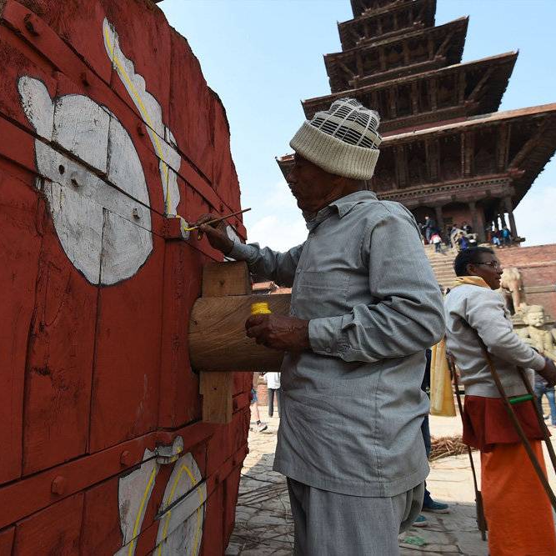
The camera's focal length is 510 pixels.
Operator: Please compare the paintbrush and the white knit hat and say which is nearer to the camera. Tell me briefly.
Robot: Looks like the white knit hat.
Operator: Now find how far the paintbrush at (x=216, y=220) is from the white knit hat at (x=341, y=139). Tell me briefly.
Robot: Best guess: 0.38 meters.
Operator: Is it more than 2 meters from the camera to the surface at (x=319, y=337)?
Robot: No.
